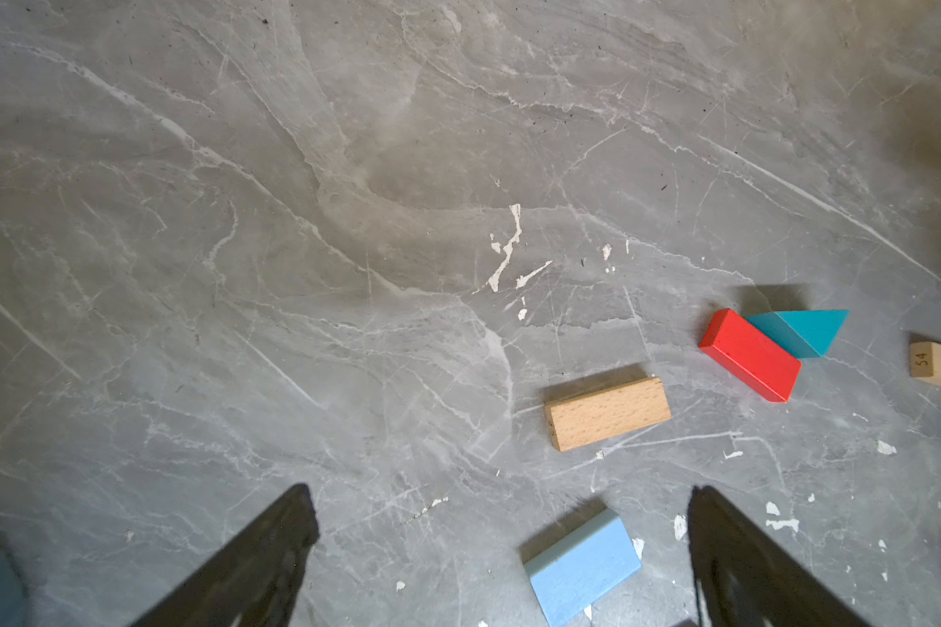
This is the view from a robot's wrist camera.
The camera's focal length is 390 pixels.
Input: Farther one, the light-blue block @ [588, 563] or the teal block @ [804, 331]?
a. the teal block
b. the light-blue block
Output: a.
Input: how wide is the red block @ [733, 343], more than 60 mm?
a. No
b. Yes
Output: a.
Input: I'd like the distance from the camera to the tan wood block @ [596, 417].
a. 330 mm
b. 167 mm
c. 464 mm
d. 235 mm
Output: d.
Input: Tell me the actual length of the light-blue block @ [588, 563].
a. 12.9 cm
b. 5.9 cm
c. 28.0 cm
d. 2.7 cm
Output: b.
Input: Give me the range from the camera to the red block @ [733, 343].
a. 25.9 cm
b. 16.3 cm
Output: a.
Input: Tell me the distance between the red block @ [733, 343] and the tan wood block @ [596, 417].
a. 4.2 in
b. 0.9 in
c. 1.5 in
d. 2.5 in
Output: a.
